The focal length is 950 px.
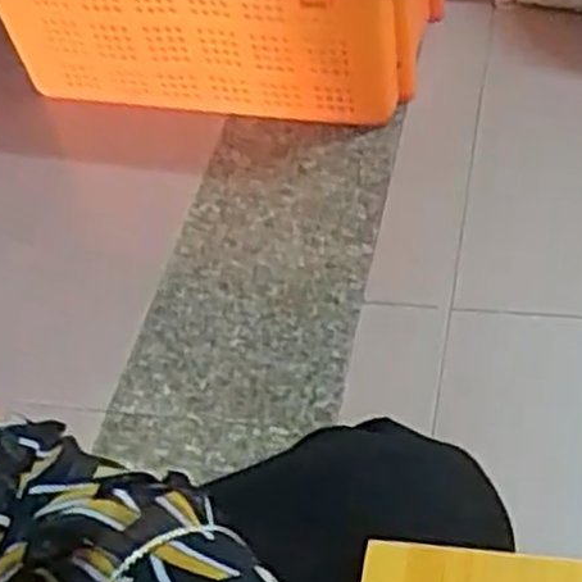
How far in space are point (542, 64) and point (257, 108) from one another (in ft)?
1.61

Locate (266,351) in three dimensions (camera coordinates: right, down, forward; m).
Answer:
(-0.026, 0.068, 1.067)

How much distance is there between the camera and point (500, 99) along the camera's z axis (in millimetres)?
1554

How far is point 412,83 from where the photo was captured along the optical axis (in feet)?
4.43

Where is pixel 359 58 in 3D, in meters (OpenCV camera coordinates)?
(0.089, -0.296, 1.213)

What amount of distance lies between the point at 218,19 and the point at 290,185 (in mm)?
225

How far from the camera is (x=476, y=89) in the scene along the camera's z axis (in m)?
1.56

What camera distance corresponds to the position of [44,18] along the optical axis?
51.17 inches

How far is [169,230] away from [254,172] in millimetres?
219

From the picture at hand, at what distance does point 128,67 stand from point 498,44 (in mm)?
588

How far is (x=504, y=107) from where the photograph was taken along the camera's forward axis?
5.110 ft

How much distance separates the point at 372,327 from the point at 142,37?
507 mm

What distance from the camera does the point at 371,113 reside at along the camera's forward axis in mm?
1279

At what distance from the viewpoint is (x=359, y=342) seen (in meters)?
1.11

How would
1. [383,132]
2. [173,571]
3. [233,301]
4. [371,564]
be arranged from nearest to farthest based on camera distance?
[173,571]
[371,564]
[233,301]
[383,132]

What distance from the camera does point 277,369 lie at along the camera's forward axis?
103.9cm

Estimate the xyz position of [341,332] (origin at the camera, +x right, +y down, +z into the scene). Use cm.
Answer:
(5.8, 4.7, 106.8)

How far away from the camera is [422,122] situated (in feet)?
5.20

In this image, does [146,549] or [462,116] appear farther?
[462,116]

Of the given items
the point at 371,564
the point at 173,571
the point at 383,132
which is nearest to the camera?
the point at 173,571

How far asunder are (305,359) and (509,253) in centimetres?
70.2

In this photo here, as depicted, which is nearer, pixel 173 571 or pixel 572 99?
pixel 173 571

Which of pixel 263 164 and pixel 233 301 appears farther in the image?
pixel 263 164
